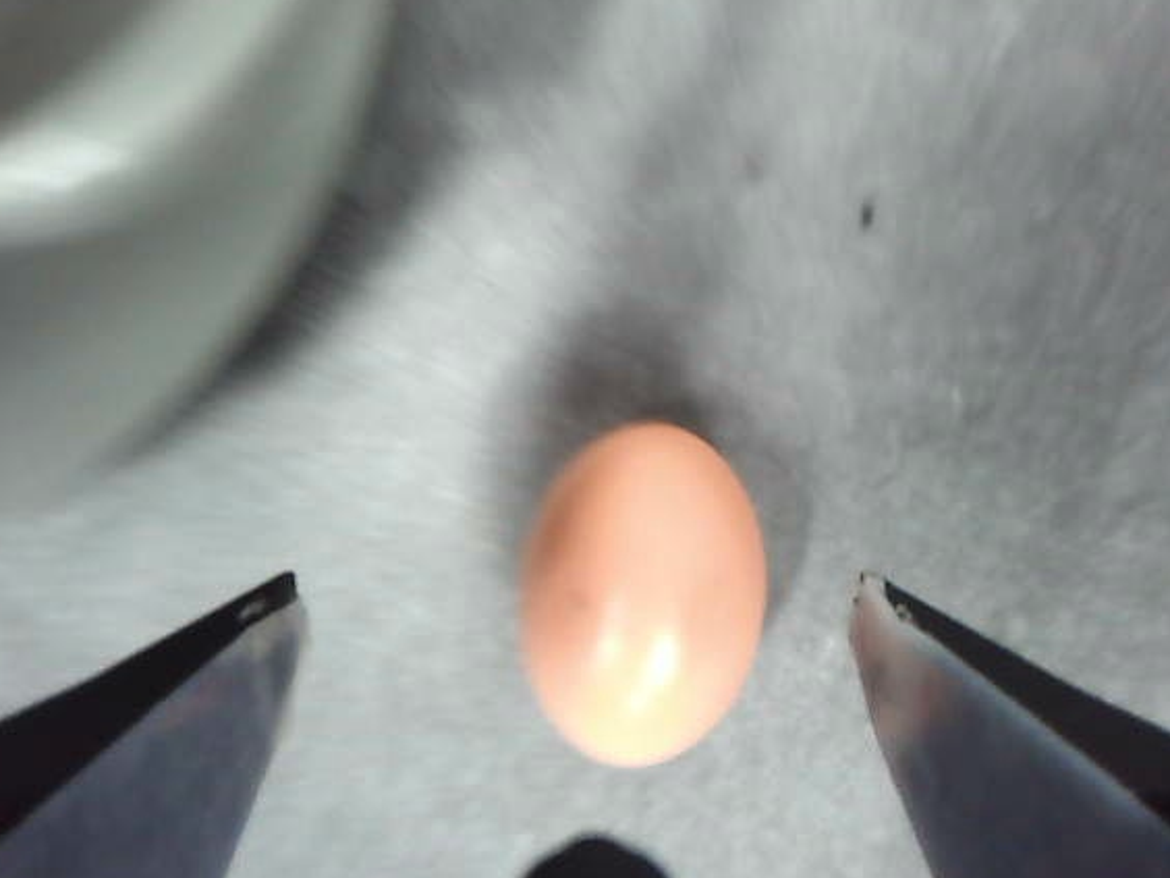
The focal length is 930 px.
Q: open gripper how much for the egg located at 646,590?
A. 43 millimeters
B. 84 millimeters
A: A
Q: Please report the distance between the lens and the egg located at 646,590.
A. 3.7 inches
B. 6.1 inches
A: B
